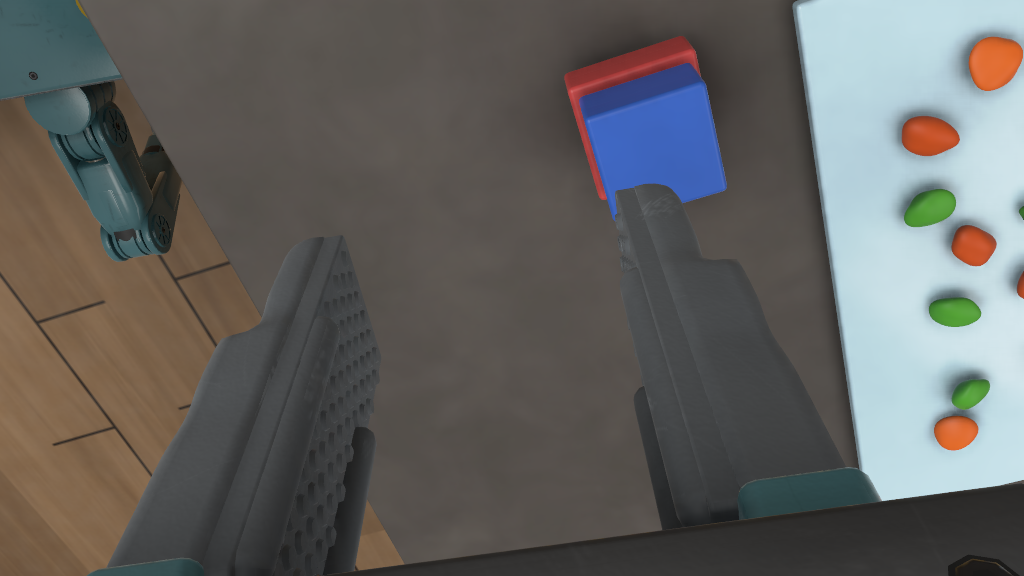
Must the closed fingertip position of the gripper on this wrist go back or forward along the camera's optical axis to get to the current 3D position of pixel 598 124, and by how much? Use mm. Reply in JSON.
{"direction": "forward", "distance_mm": 141}

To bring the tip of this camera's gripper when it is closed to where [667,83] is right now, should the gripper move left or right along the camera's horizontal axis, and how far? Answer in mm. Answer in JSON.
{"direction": "right", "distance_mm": 59}

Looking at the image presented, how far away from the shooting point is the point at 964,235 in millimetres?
373

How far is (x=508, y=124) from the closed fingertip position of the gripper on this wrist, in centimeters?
21.7

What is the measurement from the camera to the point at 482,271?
0.396 metres

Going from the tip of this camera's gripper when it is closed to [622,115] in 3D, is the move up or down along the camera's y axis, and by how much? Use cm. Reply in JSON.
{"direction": "up", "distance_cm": 5.9}

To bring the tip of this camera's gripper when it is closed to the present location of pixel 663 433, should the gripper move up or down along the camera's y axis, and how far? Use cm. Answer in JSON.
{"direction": "down", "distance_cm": 1.8}

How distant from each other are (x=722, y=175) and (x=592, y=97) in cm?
5.6

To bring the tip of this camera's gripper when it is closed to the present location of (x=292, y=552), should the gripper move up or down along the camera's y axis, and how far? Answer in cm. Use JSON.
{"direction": "down", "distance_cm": 3.4}

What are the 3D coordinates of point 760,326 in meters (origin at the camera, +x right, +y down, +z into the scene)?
(0.031, 0.005, 0.103)

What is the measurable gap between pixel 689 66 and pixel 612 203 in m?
0.057

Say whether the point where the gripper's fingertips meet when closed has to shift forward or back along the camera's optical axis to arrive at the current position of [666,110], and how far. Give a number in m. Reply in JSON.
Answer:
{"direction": "forward", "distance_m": 0.139}

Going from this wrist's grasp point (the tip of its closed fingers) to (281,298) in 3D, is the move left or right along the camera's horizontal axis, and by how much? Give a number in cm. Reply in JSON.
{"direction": "left", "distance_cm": 3.2}

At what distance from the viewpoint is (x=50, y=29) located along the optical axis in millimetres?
804

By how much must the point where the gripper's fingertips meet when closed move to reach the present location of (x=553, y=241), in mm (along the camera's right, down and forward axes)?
(23, -20, 235)

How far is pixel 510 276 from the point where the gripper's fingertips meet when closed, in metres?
0.245

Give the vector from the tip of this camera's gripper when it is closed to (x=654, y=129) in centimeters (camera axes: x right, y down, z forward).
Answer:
(5.5, -5.5, 14.3)

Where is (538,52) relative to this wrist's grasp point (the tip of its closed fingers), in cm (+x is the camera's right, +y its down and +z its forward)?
(1.5, -9.5, 19.0)

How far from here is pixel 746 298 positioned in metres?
0.108

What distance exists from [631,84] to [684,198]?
47 millimetres
